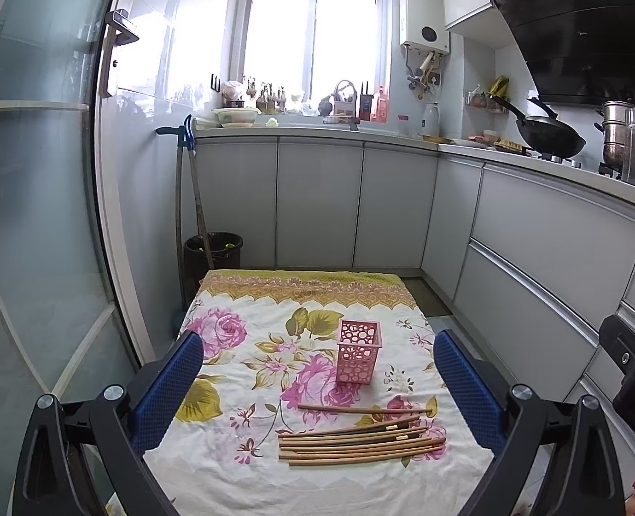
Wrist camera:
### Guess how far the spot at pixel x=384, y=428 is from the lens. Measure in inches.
15.5 inches

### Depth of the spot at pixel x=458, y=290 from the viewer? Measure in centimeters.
116.2 centimeters

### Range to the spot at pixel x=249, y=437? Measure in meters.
0.369 meters

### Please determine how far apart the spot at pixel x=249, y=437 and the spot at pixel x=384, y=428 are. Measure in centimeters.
21.7 centimeters

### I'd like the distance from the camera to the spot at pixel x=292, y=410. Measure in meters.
0.431 meters

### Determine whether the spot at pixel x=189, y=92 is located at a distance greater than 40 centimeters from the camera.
yep

